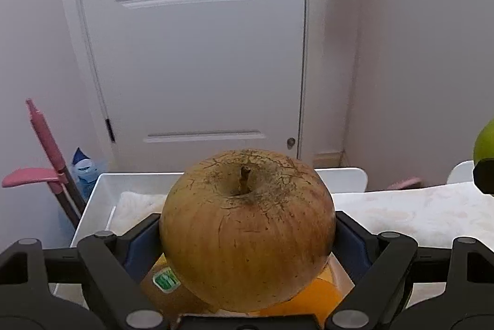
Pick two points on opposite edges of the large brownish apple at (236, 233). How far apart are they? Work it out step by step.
Physical size ≈ 6.7 cm
Endpoints: (167, 261), (331, 196)
Size in the image = √((331 - 167)² + (261 - 196)²) = 176 px
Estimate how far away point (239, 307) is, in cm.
12.0
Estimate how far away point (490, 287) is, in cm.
6.1
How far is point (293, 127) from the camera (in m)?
1.371
